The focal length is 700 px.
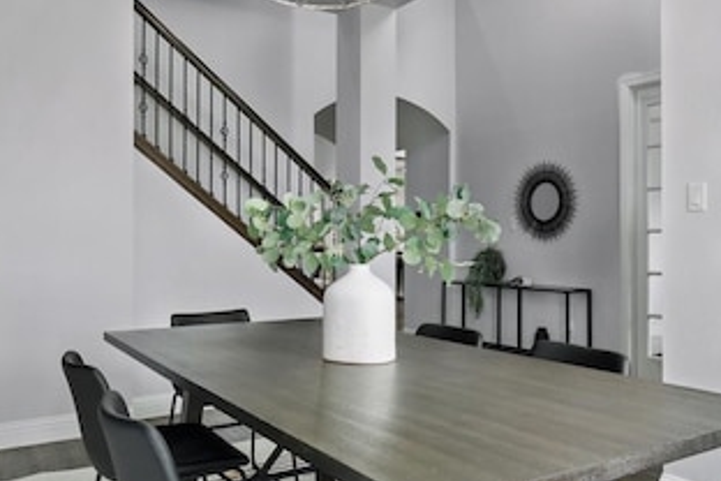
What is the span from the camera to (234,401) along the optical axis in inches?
64.8

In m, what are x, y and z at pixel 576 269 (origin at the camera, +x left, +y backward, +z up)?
(-1.78, -5.83, -0.24)

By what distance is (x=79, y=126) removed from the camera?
13.0 ft

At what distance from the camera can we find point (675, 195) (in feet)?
9.97

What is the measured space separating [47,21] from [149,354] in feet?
8.16

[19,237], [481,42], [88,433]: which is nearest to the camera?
[88,433]

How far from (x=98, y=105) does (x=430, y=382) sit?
2.98 m

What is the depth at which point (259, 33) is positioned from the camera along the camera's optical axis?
6520mm

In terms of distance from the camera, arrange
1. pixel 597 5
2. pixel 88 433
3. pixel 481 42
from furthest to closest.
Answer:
pixel 481 42, pixel 597 5, pixel 88 433

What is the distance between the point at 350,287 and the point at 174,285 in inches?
122

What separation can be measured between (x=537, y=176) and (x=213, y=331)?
4.13 meters

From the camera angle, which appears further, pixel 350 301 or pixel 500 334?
pixel 500 334

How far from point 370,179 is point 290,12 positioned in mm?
2326

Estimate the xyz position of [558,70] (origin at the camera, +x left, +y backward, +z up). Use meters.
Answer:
(-1.70, -6.06, 1.46)

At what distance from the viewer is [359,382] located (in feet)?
6.10

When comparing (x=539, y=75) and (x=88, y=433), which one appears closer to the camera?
(x=88, y=433)

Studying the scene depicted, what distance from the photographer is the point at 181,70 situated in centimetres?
611

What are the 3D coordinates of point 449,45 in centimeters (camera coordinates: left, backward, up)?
(-91, -719, 200)

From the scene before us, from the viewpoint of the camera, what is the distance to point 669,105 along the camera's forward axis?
306 centimetres

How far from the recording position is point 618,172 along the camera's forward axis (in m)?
5.49

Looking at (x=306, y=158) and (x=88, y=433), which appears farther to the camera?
(x=306, y=158)

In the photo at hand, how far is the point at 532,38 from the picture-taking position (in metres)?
6.32

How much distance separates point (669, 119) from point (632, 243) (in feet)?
8.36
